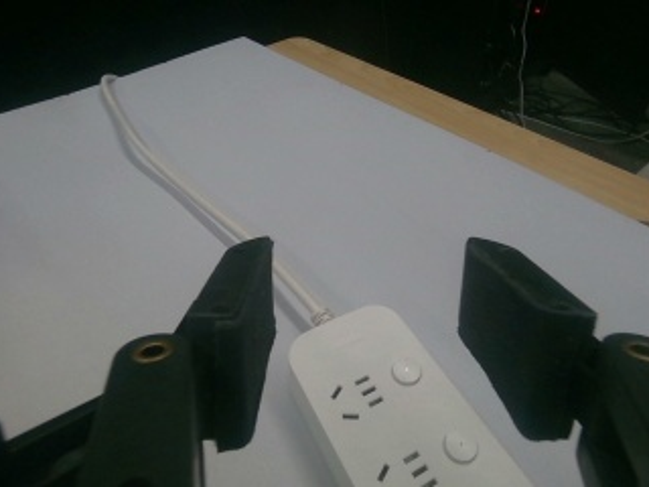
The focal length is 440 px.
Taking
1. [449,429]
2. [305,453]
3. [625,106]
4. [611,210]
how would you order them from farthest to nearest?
[625,106]
[611,210]
[305,453]
[449,429]

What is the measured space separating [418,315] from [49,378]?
0.225 m

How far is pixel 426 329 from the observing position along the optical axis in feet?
0.916

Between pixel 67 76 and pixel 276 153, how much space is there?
13.83 inches

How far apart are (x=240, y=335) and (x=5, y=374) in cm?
26.1

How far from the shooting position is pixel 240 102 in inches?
19.34

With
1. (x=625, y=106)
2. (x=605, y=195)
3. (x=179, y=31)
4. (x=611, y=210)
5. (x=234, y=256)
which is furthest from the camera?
(x=625, y=106)

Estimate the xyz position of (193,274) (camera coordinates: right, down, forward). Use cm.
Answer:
(-9.2, 2.2, 30.9)

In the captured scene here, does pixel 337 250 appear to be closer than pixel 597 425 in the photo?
No

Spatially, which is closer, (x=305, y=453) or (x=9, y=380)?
(x=305, y=453)

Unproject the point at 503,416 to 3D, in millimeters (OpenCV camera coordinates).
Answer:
(98, 94, 240)

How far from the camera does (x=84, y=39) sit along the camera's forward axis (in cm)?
57.6

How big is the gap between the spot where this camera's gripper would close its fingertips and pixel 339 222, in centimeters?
23.9

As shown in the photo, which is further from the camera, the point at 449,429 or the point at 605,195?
the point at 605,195

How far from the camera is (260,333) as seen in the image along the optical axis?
8.1cm

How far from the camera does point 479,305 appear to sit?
0.092 metres

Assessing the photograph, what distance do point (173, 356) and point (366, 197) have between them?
1.048 feet

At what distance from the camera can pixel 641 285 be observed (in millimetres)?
308

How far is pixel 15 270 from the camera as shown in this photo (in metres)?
0.310

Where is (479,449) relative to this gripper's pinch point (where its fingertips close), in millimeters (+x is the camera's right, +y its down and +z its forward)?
(61, 85, 84)

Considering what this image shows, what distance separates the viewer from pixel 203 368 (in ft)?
0.222

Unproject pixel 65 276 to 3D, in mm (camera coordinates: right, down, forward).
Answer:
(-182, 24, 306)

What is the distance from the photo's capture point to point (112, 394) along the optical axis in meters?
0.056

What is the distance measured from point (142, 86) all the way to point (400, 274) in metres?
0.398

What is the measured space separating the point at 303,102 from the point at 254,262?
17.14 inches

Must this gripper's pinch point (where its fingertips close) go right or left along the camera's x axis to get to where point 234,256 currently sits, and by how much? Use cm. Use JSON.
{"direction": "left", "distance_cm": 2.6}

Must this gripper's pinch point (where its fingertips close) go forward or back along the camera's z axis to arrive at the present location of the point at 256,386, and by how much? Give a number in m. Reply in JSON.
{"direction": "back", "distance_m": 0.036}
